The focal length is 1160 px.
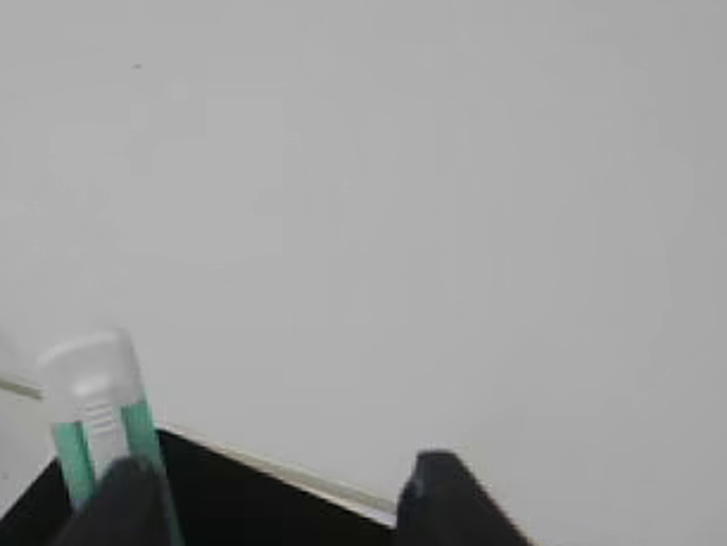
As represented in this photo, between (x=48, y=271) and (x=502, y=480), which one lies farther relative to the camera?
(x=48, y=271)

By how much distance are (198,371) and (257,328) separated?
24mm

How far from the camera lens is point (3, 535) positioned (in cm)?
17.6

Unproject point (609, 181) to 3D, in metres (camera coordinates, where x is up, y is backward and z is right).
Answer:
(0.032, -0.408, 0.084)

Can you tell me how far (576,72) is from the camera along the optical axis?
46.1 centimetres

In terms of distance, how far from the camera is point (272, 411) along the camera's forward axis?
0.328 metres

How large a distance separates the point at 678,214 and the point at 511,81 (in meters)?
0.095

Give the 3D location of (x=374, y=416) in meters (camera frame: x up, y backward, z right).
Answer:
(-0.040, -0.327, 0.003)

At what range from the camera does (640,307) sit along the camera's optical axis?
1.181 feet

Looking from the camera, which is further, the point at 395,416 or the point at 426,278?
the point at 426,278

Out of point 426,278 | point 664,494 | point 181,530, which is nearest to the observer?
point 181,530

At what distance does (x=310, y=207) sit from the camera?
1.302ft

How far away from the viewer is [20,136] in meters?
0.429

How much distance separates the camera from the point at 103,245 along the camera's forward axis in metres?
0.382

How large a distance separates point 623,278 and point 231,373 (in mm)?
126

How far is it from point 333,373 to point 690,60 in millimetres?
217

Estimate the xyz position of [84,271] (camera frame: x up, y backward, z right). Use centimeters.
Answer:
(0.0, -37.2, -9.0)

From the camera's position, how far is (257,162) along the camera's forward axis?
417 mm

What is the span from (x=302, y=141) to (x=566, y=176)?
9.5 centimetres

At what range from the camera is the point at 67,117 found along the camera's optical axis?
1.438 ft

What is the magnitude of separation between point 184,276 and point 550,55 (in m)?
0.187

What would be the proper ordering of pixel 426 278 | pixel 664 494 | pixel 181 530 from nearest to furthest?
pixel 181 530
pixel 664 494
pixel 426 278

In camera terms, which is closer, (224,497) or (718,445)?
(224,497)
